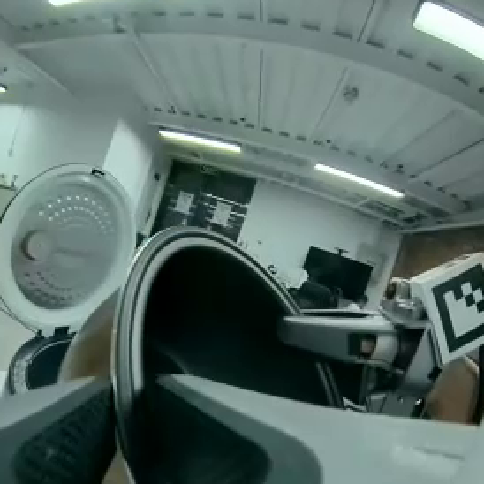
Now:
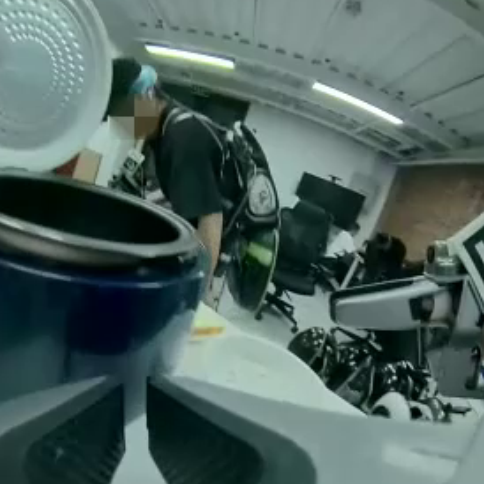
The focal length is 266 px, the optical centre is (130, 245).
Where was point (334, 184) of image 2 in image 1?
[341, 256]
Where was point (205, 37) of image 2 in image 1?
[214, 123]
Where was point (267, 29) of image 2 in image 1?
[271, 114]
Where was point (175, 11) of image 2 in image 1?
[187, 99]
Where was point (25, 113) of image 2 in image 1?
[59, 276]
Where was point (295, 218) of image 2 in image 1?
[302, 294]
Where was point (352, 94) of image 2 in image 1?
[352, 172]
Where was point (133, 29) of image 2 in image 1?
[148, 113]
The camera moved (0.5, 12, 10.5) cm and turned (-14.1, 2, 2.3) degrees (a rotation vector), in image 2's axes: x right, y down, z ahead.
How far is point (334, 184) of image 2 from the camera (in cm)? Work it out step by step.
In image 1: (341, 256)
Lens distortion: too large to triangulate
Depth by eye ≈ 378.2 cm
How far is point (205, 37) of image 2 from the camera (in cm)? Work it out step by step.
In image 1: (214, 123)
Lens distortion: too large to triangulate
Depth by eye ≈ 293.8 cm
